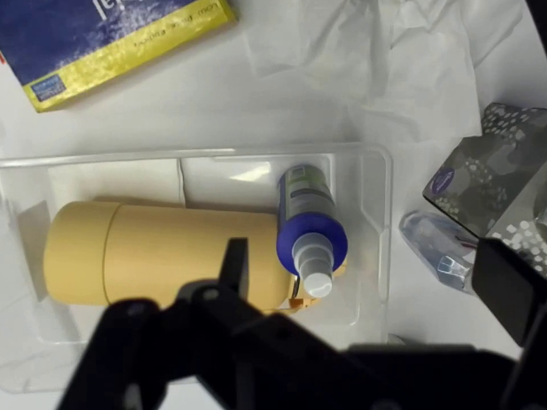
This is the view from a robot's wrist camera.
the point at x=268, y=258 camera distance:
0.36 metres
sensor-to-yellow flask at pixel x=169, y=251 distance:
0.35 metres
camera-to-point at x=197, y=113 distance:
0.41 metres
